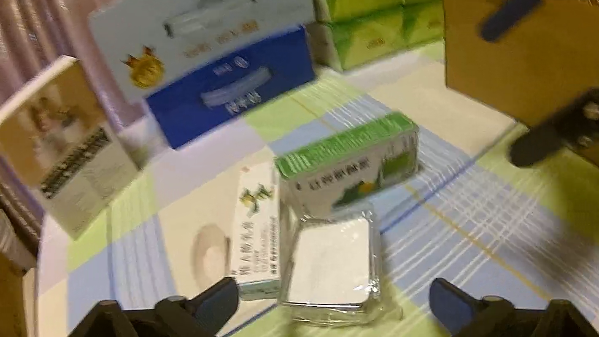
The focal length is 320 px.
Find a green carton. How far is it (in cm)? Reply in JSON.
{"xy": [350, 163], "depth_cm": 23.9}
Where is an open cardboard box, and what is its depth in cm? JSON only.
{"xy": [527, 54], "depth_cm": 25.2}
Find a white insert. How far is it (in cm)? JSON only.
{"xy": [333, 269], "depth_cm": 19.6}
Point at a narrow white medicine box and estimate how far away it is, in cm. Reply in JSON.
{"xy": [257, 231], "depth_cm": 23.3}
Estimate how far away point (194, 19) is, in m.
0.292
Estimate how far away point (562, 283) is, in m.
0.188
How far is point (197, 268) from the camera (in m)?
0.238
